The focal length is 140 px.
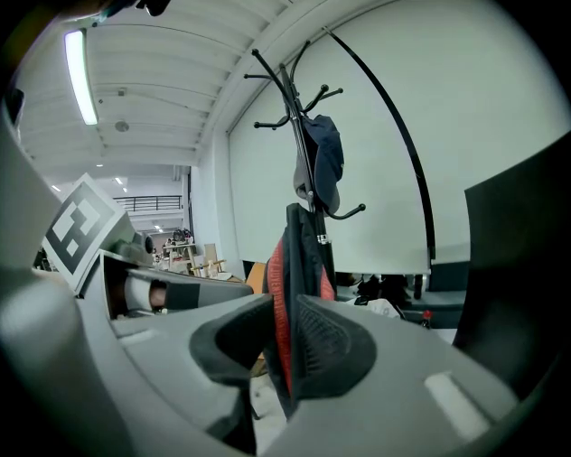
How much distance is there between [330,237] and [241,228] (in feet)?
3.562

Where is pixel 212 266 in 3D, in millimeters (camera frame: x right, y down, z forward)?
(-534, 283, 916)

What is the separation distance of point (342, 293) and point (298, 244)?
1.043 m

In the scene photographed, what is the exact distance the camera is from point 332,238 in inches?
28.58

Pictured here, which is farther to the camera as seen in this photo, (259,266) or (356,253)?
(259,266)

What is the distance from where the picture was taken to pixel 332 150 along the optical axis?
10.68 inches

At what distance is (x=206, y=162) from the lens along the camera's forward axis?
73.92 inches

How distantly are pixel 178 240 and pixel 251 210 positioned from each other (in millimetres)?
2216

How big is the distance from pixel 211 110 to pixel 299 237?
239.9cm

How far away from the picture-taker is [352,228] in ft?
2.099

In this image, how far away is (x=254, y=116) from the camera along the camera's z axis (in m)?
1.204

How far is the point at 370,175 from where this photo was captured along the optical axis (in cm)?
54.9

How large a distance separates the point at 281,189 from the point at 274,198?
0.342 feet

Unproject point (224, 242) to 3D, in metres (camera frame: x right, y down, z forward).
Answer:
(-0.737, 0.170, 1.564)

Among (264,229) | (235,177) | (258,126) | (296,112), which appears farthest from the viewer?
(235,177)

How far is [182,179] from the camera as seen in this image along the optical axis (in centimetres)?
577.1

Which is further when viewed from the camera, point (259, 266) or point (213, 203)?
point (213, 203)

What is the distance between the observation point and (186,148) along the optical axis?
7.110ft

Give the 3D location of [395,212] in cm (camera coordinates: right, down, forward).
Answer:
(47.1, -6.7, 49.1)

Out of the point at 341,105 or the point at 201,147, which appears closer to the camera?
the point at 341,105

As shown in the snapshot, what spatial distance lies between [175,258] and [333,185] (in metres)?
3.172

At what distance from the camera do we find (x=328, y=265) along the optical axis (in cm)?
33.3

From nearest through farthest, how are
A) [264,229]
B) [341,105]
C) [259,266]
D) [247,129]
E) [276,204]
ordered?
[341,105]
[259,266]
[276,204]
[264,229]
[247,129]
